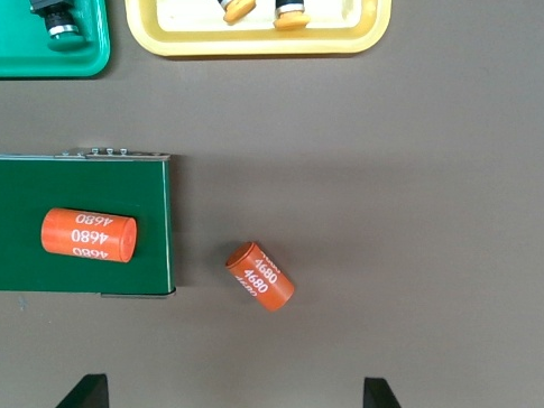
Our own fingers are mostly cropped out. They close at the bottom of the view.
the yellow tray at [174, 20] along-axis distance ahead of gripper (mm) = 325
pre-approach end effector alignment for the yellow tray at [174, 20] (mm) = 86 to the left; 247 up
